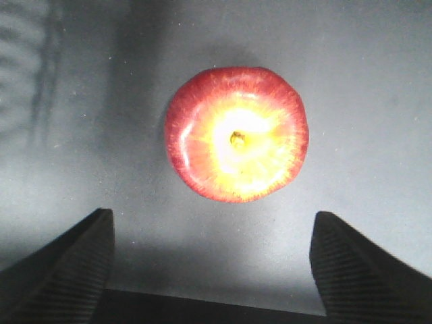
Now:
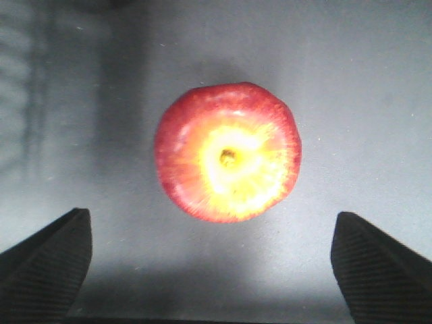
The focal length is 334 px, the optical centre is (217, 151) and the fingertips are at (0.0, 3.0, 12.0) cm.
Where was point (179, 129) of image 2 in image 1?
[193, 106]
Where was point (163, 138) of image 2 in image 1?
[177, 113]
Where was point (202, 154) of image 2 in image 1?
[214, 133]
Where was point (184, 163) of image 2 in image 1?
[195, 139]
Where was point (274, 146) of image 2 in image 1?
[284, 131]
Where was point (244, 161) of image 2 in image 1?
[253, 144]
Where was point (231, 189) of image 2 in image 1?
[239, 169]
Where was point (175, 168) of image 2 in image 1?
[186, 144]
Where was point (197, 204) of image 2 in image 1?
[204, 181]
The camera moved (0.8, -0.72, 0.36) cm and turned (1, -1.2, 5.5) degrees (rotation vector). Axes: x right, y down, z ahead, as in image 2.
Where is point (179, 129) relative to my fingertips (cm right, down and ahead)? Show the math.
In image 1: (193, 106)
Lens distortion: small
Without the rotation = (193, 106) rotated by (-1, 1.2, -5.5) degrees = (196, 114)
Shift in x = 196 - 179 = 17 px
Pixels from centre = 196 - 217 = -21 px
Depth = (focal length * move right - pixels from centre * move ahead) / shift = (334 * 0.8 - (-21) * 0.36) / 17 = (267.2 - (-7.56)) / 17 = 274.76 / 17 = 16.2 cm
Right of the camera = (x - centre x) * depth / focal length = (179 - 217) * 16.2 / 334 = -1.8 cm
Down from the camera = (y - centre y) * depth / focal length = (129 - 151) * 16.2 / 334 = -1.1 cm
Offset = (right, down, depth) - fingertips = (-1.8, -1.1, 16.2) - (0.0, 3.0, 12.0) = (-1.8, -4.1, 4.2) cm
If I closed now, would that point be between the fingertips? no
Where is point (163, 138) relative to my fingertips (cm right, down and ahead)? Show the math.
In image 1: (177, 113)
Lens distortion: small
Without the rotation = (177, 113) rotated by (-1, 1.2, -5.5) degrees = (181, 123)
Shift in x = 181 - 163 = 18 px
Pixels from centre = 181 - 217 = -36 px
Depth = (focal length * move right - pixels from centre * move ahead) / shift = (334 * 0.8 - (-36) * 0.36) / 18 = (267.2 - (-12.96)) / 18 = 280.16 / 18 = 15.6 cm
Right of the camera = (x - centre x) * depth / focal length = (163 - 217) * 15.6 / 334 = -2.5 cm
Down from the camera = (y - centre y) * depth / focal length = (138 - 151) * 15.6 / 334 = -0.6 cm
Offset = (right, down, depth) - fingertips = (-2.5, -0.6, 15.6) - (0.0, 3.0, 12.0) = (-2.5, -3.6, 3.6) cm
If I closed now, would that point be between the fingertips? no
